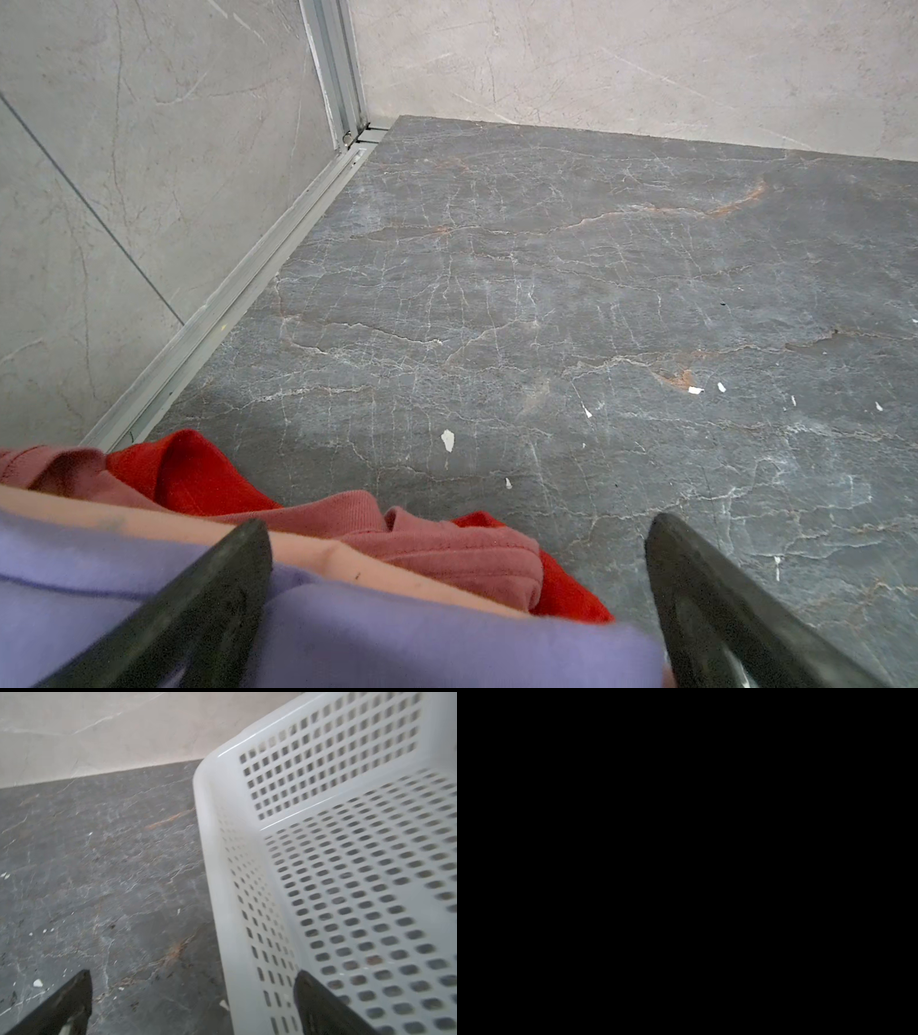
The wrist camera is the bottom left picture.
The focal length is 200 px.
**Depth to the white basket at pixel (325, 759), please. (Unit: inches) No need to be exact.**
9in

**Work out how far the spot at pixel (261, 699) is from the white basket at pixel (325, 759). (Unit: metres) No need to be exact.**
0.24m

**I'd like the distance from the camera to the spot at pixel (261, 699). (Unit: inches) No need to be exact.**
15in

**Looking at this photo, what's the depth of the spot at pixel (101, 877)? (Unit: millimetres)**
219mm

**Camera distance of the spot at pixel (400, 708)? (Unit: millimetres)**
226mm

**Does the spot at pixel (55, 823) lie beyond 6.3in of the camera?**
Yep

